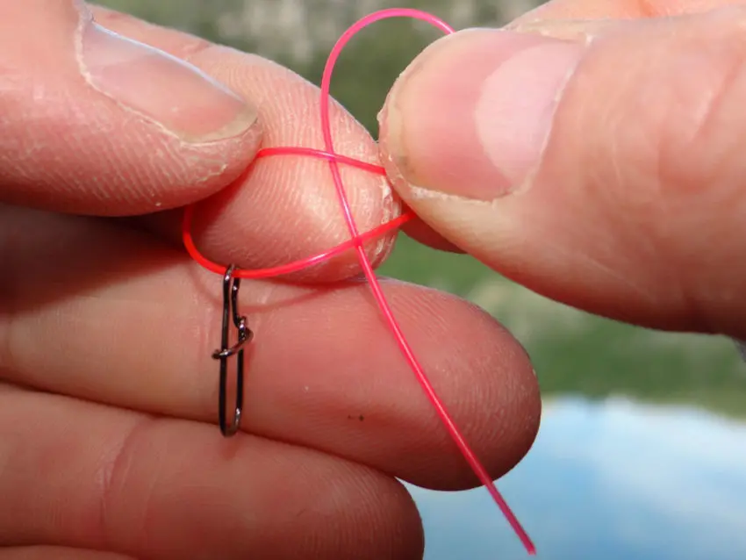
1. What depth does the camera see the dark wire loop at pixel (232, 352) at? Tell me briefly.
The dark wire loop at pixel (232, 352) is at a depth of 0.094 meters.
